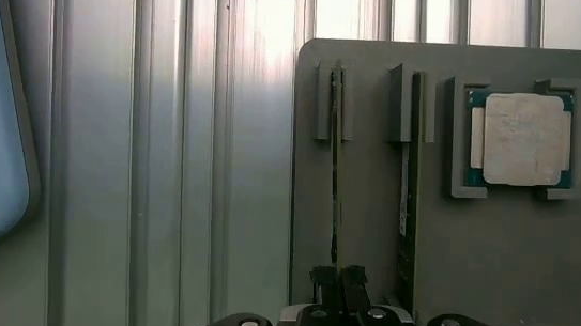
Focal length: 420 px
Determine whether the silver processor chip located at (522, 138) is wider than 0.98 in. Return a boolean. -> true
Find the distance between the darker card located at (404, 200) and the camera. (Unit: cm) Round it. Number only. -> 20
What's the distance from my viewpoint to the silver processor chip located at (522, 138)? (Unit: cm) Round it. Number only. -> 20
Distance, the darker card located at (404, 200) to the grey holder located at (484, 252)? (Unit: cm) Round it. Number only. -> 5
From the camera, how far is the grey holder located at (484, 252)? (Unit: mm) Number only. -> 211
